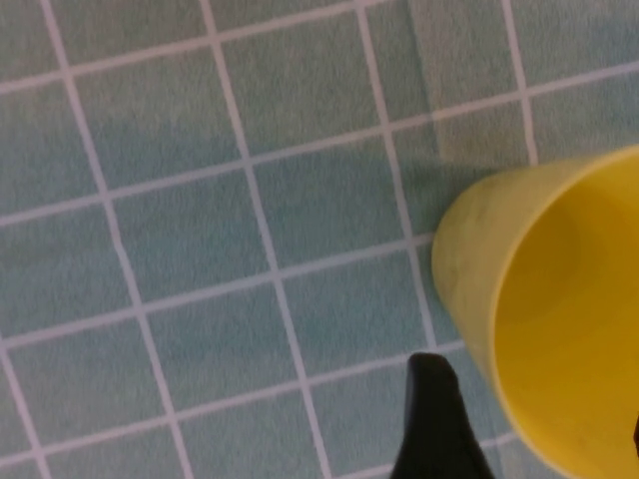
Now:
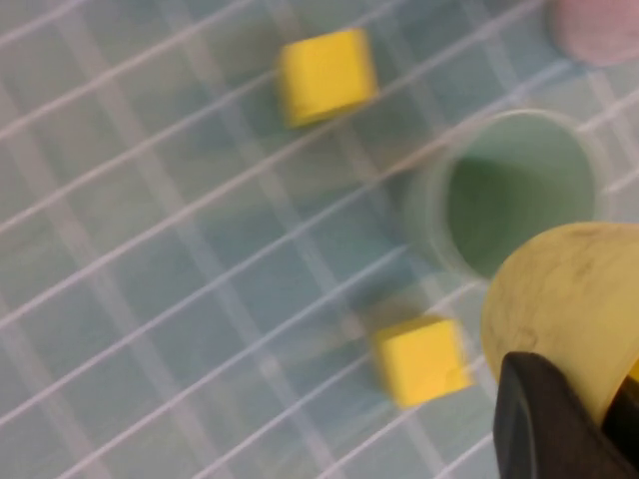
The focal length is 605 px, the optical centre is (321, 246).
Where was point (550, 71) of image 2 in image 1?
out of view
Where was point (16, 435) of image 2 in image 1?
[240, 424]
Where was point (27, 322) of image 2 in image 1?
[303, 285]
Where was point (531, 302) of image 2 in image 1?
moved
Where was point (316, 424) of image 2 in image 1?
out of view
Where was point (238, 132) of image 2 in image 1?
out of view
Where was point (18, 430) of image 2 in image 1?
[245, 419]
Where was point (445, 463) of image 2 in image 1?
out of view
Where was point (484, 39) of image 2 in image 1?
out of view
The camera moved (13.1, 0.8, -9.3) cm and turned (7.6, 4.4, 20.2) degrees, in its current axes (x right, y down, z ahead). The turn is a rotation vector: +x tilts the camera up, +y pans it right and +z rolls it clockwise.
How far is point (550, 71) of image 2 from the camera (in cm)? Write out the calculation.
Same point in image 1: out of view, so can't triangulate
Estimated depth ≈ 35.1 cm
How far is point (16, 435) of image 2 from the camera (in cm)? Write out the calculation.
Same point in image 1: (240, 424)
Lens distortion: small
With the camera's turn undone = (240, 424) rotated by (-7.6, -4.4, -20.2) degrees = (273, 543)
Disparity in x = 273 − 16 = 257 px
Pixels from centre = 273 − 321 = -48 px
Depth = (focal length × move right − pixels from centre × move ahead) ÷ disparity = (605 × 13.1 − (-48) × (-9.3)) ÷ 257 = (7925.5 − 446.4) ÷ 257 = 7479.1 ÷ 257 = 29.1 cm
